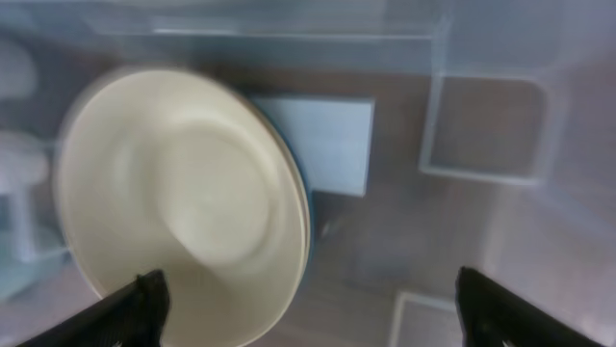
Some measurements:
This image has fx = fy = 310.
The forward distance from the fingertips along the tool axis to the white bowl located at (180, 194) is 7 inches.
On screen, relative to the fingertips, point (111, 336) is lower.
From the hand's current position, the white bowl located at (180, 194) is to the left.
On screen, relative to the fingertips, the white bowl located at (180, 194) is higher.
